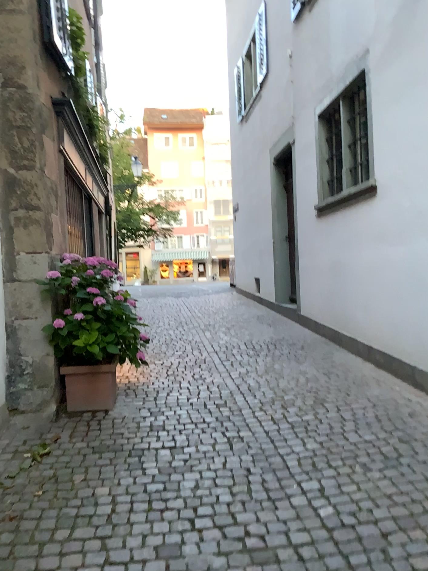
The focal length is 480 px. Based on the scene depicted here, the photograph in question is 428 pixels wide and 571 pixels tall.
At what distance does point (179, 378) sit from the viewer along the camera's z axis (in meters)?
4.90

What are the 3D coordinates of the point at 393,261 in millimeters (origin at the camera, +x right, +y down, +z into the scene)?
(1706, -226, 4608)

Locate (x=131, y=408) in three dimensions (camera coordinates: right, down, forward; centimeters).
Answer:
(-70, 103, 409)

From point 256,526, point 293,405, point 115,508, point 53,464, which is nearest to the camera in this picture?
point 256,526

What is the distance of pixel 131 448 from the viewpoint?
10.8 feet

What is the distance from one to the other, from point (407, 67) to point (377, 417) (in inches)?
115

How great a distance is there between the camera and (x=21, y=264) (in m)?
3.82

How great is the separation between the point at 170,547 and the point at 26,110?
3.34 meters

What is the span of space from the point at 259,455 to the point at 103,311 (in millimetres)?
1767

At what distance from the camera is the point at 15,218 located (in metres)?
3.79

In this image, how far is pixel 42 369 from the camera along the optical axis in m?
3.90

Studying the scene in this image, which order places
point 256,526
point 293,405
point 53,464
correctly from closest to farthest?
point 256,526 → point 53,464 → point 293,405

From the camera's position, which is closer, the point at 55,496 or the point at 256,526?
the point at 256,526

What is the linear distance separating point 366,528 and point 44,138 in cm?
360

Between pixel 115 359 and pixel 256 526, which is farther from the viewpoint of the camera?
pixel 115 359

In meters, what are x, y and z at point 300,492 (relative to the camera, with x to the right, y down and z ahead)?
(0.47, 1.14, 2.68)

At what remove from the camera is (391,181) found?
4.53 meters

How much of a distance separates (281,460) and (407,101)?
317cm

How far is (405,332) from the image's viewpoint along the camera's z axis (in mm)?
4519

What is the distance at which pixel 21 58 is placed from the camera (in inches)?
152

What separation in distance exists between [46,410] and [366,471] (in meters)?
2.47

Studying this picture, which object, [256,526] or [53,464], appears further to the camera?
[53,464]

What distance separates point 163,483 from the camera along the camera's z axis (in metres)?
2.82
